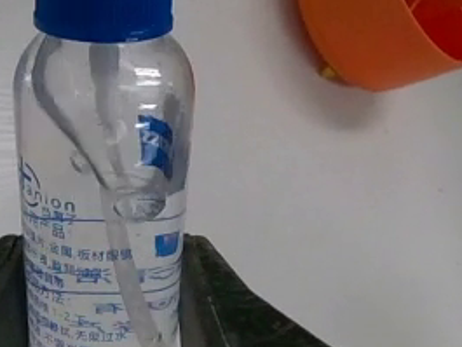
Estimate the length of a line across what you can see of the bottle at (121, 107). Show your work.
Real size: about 2.9 cm
Endpoints: (16, 107), (190, 107)
Apparent size = 190 - 16 = 174 px
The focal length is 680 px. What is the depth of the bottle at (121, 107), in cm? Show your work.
Distance = focal length * real size / apparent size = 680 * 2.9 / 174 = 11.3 cm
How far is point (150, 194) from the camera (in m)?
0.115
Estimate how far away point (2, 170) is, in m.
0.353
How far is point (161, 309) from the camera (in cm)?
12.9
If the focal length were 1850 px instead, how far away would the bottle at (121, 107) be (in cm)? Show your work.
Distance = focal length * real size / apparent size = 1850 * 2.9 / 174 = 30.8 cm
